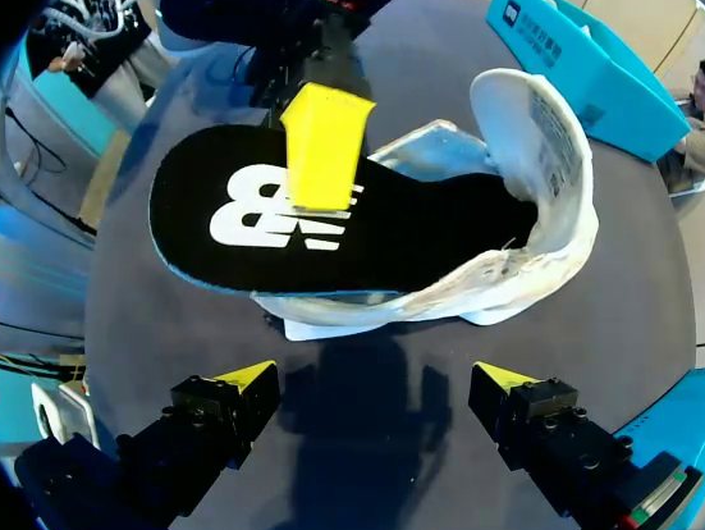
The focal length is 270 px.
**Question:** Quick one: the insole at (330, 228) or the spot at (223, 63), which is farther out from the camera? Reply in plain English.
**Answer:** I think the spot at (223, 63).

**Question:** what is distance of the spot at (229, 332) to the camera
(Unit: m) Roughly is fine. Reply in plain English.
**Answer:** About 0.21 m.

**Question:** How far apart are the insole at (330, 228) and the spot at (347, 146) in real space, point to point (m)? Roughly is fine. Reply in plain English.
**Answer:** ~0.03 m

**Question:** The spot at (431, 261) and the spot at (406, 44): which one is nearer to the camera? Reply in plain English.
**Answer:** That would be the spot at (431, 261).

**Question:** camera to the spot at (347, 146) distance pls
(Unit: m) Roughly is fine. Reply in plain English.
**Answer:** The depth is 0.08 m.

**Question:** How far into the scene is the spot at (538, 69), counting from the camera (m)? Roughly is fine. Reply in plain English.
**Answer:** Roughly 0.26 m from the viewpoint.

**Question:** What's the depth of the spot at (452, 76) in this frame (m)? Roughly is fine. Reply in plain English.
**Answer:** I'd estimate 0.28 m.

